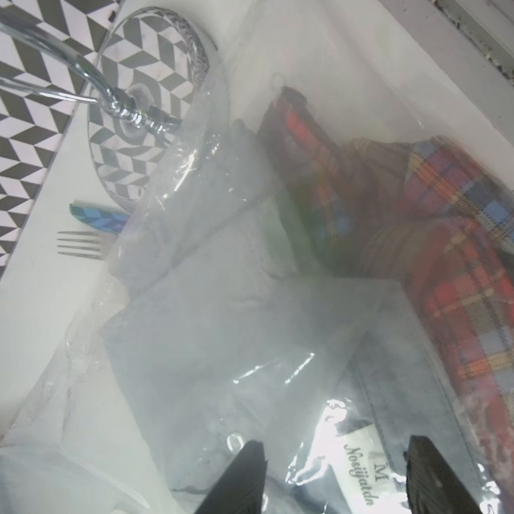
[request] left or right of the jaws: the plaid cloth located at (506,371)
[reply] right
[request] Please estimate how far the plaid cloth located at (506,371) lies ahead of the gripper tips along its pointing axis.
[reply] 4.1 cm
